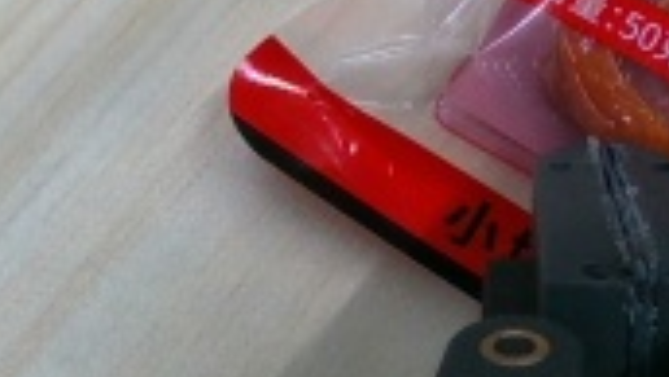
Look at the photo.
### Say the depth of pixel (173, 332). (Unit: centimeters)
12

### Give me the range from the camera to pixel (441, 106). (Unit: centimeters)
12

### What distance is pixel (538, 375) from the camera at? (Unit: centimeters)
6

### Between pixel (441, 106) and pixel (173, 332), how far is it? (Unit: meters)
0.05

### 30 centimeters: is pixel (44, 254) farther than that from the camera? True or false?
false

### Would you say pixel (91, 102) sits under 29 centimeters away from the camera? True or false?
true

